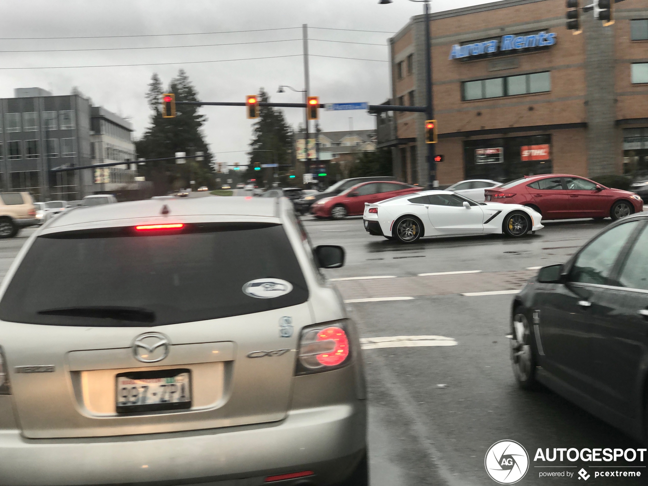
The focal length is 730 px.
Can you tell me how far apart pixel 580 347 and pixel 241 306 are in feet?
7.45

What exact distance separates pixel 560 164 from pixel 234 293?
4235 cm

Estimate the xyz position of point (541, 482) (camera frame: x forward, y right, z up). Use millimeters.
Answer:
(3953, 1182, -1299)

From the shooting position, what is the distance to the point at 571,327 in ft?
14.5

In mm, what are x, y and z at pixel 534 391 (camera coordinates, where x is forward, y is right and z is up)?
(5391, 1557, -1103)

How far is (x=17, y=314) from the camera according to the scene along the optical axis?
3.00 metres

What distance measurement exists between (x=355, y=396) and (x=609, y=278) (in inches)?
71.7

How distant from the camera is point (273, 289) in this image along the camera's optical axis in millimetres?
3098

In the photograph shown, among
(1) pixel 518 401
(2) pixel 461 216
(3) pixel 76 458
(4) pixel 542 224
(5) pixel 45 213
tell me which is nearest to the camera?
(3) pixel 76 458

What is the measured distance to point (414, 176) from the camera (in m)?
49.1

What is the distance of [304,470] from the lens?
9.62 ft

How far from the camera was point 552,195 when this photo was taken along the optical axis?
68.2 feet

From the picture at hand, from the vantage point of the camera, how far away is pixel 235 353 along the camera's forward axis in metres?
2.92

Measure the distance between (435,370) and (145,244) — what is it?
11.7ft

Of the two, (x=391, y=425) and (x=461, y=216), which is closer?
(x=391, y=425)

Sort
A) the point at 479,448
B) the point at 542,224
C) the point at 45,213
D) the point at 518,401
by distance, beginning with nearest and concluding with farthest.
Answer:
1. the point at 479,448
2. the point at 518,401
3. the point at 542,224
4. the point at 45,213

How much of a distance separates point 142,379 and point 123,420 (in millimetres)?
171

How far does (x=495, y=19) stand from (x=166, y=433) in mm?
44000

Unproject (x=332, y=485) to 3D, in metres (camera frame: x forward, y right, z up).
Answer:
(3.06, 0.03, -1.02)

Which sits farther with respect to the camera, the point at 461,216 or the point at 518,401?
the point at 461,216

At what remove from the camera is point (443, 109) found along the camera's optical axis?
45344 mm

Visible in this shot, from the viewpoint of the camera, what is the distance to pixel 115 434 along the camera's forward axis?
2.84 m

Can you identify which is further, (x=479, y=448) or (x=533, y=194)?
(x=533, y=194)
